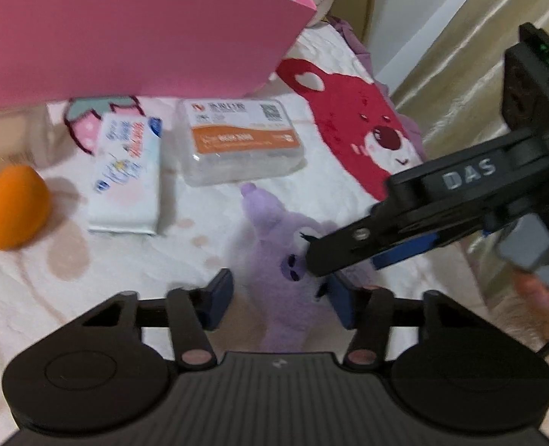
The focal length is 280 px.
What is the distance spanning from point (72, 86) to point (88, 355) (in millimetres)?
192

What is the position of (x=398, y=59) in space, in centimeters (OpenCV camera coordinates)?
(40.8, -53.1, 74.8)

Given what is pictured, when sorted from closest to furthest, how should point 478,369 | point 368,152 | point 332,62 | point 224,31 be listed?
point 478,369, point 224,31, point 368,152, point 332,62

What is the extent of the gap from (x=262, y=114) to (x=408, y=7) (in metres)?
0.762

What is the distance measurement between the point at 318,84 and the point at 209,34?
6.76 inches

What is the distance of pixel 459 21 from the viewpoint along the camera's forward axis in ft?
1.361

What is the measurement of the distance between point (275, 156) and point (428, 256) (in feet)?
0.643

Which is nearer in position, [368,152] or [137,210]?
[137,210]

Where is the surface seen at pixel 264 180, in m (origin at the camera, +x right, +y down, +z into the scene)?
(-0.008, -0.032, 0.214)

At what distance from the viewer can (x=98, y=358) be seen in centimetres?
5.3

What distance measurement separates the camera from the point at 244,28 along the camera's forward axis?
0.525 feet

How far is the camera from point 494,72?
0.427m

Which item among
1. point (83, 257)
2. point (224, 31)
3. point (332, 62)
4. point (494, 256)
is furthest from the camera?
point (494, 256)

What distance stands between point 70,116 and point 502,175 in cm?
25.8

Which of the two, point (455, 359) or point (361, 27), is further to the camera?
point (361, 27)

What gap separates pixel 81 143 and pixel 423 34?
0.945 meters

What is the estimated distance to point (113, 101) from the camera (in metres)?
0.179

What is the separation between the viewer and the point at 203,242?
6.79 inches

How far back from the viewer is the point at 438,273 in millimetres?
264

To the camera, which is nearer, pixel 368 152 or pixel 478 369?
pixel 478 369

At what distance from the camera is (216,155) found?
6.71 inches

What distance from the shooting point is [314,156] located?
0.246 metres

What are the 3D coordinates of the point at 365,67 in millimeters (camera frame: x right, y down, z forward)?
(142, -241, 377)
